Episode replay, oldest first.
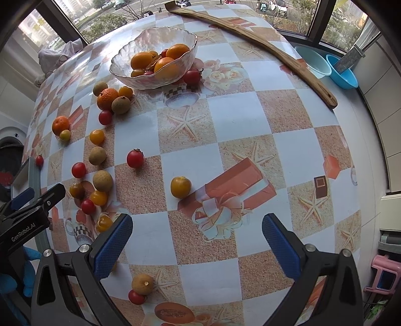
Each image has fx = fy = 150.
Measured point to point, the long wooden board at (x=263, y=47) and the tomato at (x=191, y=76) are 6.1 in apart.
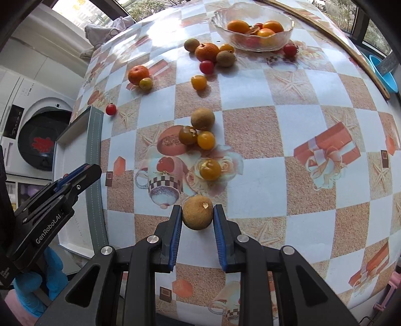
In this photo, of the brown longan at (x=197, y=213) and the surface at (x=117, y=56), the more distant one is the surface at (x=117, y=56).
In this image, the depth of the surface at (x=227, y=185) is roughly 6.5 in.
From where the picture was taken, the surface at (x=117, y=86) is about 10.4 in away.
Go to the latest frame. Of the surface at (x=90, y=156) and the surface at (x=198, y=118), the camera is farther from the surface at (x=90, y=156).
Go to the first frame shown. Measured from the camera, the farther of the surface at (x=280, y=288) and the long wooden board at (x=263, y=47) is the long wooden board at (x=263, y=47).
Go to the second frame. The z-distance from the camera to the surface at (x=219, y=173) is 6.2 in.
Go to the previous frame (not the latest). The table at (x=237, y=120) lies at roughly 6.6 in from the camera.
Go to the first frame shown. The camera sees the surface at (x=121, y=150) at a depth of 7.1 in.
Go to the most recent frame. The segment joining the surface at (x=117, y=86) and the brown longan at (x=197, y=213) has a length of 12.4 in.
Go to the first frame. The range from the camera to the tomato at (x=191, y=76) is 6.7 in.
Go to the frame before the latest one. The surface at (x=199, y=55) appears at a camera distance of 7.8 in.
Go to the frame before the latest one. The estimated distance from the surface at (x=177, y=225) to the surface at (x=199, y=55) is 9.8 in.
